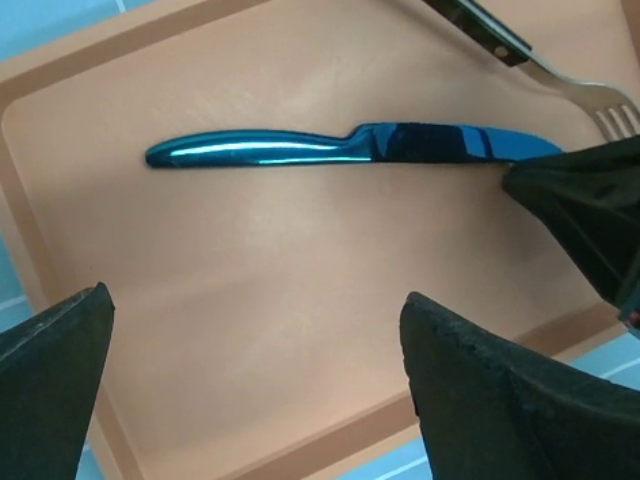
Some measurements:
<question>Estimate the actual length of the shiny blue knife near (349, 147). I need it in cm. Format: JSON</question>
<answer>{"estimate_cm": 19.9}</answer>
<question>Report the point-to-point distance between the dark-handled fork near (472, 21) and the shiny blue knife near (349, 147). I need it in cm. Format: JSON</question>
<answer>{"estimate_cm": 7.8}</answer>
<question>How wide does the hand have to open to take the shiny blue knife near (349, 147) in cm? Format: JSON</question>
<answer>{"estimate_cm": 1.5}</answer>
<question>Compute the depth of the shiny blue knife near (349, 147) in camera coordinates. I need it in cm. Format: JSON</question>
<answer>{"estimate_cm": 25.2}</answer>
